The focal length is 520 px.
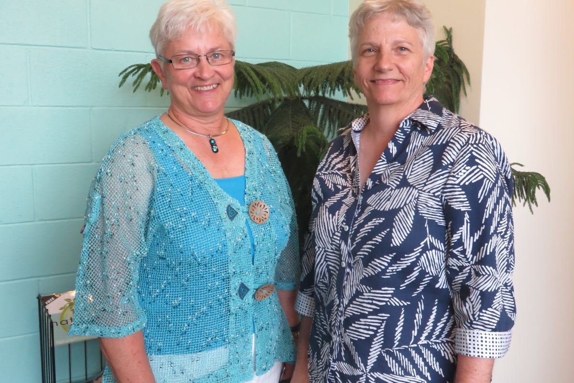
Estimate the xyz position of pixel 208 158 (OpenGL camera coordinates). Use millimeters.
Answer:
(-195, 81, -1290)

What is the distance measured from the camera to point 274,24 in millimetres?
2318

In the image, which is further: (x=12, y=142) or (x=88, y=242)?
(x=12, y=142)

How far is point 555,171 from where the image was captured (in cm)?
209

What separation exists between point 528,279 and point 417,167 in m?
1.29

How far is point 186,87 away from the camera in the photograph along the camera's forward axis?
1.27 m

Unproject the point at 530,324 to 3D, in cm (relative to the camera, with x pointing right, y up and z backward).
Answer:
(101, -55, -216)

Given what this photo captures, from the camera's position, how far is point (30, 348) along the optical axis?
6.63ft

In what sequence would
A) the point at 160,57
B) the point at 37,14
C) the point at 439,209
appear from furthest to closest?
the point at 37,14 > the point at 160,57 > the point at 439,209

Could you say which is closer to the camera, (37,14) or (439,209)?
(439,209)

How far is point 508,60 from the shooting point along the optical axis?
186cm

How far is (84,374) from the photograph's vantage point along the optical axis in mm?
2129

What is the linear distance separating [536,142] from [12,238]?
2007 millimetres

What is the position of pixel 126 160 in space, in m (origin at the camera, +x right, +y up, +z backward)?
(-0.35, 0.07, -1.15)

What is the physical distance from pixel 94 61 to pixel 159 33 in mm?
859

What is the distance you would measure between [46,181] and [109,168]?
37.8 inches

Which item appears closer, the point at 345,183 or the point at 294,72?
the point at 345,183

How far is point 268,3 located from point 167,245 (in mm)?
1470

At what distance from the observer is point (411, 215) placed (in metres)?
1.08

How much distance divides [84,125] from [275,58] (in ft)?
2.87

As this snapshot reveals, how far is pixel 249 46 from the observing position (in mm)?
2271

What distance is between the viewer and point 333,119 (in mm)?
1876

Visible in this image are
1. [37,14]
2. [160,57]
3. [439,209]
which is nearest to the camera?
[439,209]
